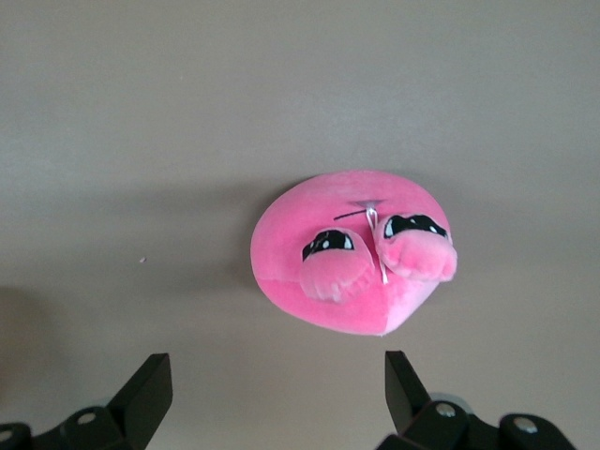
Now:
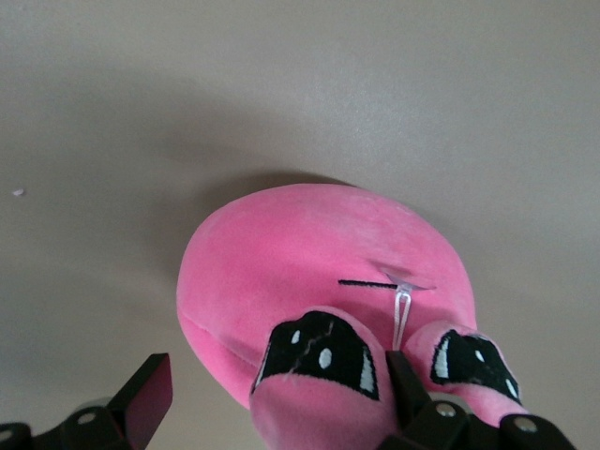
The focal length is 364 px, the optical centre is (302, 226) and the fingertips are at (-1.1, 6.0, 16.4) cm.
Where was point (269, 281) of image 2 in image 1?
[296, 234]
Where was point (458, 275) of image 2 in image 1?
[416, 195]
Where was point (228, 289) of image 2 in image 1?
[277, 248]
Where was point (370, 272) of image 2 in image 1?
[350, 207]
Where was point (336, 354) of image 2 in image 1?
[331, 241]
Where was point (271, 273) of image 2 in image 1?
[296, 229]
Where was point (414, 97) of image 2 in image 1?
[357, 102]
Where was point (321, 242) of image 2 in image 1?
[318, 203]
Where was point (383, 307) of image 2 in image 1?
[363, 222]
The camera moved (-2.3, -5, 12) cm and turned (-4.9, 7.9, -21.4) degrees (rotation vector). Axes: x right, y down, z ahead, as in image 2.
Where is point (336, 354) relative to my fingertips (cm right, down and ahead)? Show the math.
Same point in image 1: (331, 241)
Lens distortion: small
Without the rotation = (331, 241) rotated by (4.9, -7.9, 21.4) degrees = (280, 211)
Parallax in y = 211 - 354 = -143 px
Pixels from centre = 211 - 226 = -15 px
Depth = (focal length * move down - pixels from centre * move ahead) / parallax = (364 * (-5) - (-15) * 12) / (-143) = (-1820 - (-180)) / (-143) = -1640 / (-143) = 11.5 cm
Right of the camera = (x - centre x) * depth / focal length = (336 - 302) * 11.5 / 364 = 1.1 cm
Down from the camera = (y - centre y) * depth / focal length = (354 - 226) * 11.5 / 364 = 4.0 cm
Offset = (right, down, depth) - fingertips = (1.1, 4.0, 11.5) - (-1.1, 6.0, 16.4) = (2.2, -2.0, -4.9) cm
Is that point where the fingertips would close? no
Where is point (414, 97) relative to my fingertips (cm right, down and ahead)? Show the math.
Same point in image 1: (357, 102)
Lens distortion: small
Without the rotation = (357, 102) rotated by (4.9, -7.9, 21.4) degrees = (356, 90)
Parallax in x = 356 - 414 = -58 px
Pixels from centre = 356 - 302 = 54 px
Depth = (focal length * move right - pixels from centre * move ahead) / parallax = (364 * (-2.3) - 54 * 12) / (-58) = (-837.2 - 648) / (-58) = -1485.2 / (-58) = 25.6 cm
Right of the camera ~ 8.0 cm
Down from the camera ~ -9.1 cm
Offset = (right, down, depth) - fingertips = (8.0, -9.1, 25.6) - (-1.1, 6.0, 16.4) = (9.1, -15.1, 9.2) cm
Is that point where the fingertips would close? no
